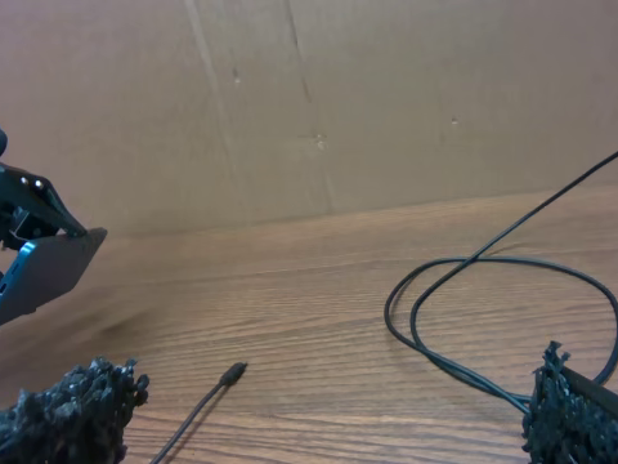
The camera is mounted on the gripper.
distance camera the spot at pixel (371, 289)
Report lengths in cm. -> 45.0 cm.
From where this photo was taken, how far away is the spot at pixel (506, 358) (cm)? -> The depth is 32.0 cm.
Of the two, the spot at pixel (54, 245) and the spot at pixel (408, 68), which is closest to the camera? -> The spot at pixel (54, 245), by the look of it.
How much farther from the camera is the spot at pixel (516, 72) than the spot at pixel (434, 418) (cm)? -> The spot at pixel (516, 72) is 22.0 cm farther back.
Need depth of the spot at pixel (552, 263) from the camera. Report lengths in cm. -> Estimated at 40.9 cm.
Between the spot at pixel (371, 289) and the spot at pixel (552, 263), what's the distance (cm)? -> ~18.8 cm
